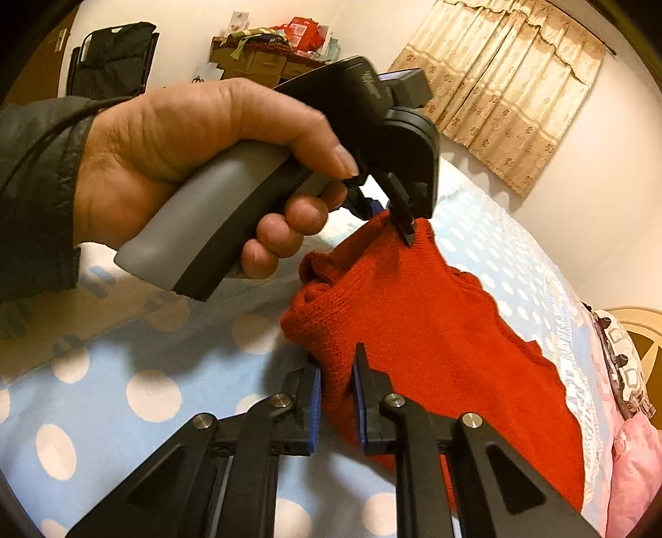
Q: Compute the depth of the spot at pixel <464, 262> in camera coordinates. (in centimeters) Roughly is fine.
A: 34 centimeters
Q: Between the spot at pixel <220, 226> and the spot at pixel <459, 159>, which is further from where the shot was taken?
A: the spot at pixel <459, 159>
Q: Estimate the distance from the camera to the spot at pixel <330, 431>. (in centimeters) Roughly is fine.
A: 12 centimeters
Q: Need the farther of the spot at pixel <199, 265> and the spot at pixel <531, 195> from the camera.
A: the spot at pixel <531, 195>
Q: What is the distance between the spot at pixel <220, 226> and the spot at pixel <459, 159>, measured point to point? (in centimeters) Roughly is fine.
A: 214 centimeters
Q: Report the depth value at the spot at pixel <341, 496>. (in centimeters) Roughly is fine.
A: 9 centimeters
Q: how far is the spot at pixel <341, 496> from the spot at pixel <330, 431> in real life
(in centimeters) Roughly is fine.
A: 4 centimeters
